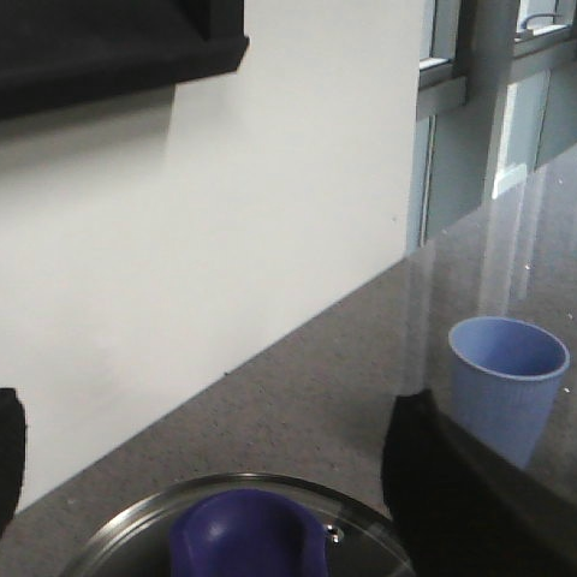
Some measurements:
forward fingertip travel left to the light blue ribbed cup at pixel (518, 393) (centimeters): 26.3
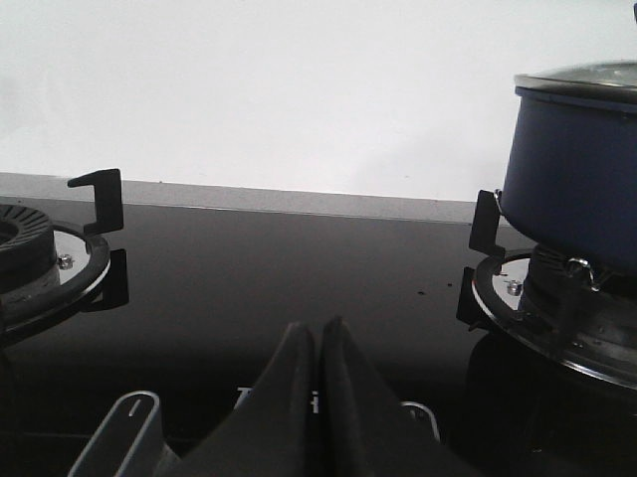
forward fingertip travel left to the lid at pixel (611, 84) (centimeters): 14.2
